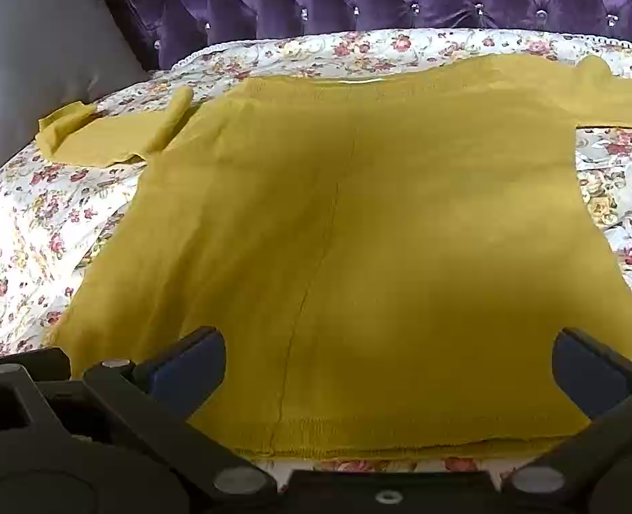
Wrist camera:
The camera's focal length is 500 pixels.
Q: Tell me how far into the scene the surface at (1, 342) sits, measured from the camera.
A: 50.3cm
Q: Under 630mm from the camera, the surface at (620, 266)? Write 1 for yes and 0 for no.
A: 1
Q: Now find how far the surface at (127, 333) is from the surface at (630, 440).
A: 29.8cm
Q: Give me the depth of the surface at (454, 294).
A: 27.3cm
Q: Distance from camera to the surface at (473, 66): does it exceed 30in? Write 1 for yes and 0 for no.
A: 0
